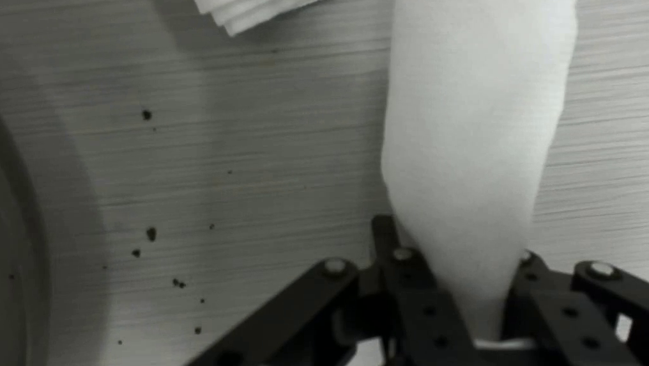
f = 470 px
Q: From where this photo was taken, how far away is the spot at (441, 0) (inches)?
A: 4.9 inches.
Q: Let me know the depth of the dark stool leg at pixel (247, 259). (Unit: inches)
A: I don't see a dark stool leg.
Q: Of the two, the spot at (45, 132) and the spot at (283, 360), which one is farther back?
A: The spot at (45, 132).
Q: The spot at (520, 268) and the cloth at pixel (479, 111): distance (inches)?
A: 1.7 inches.
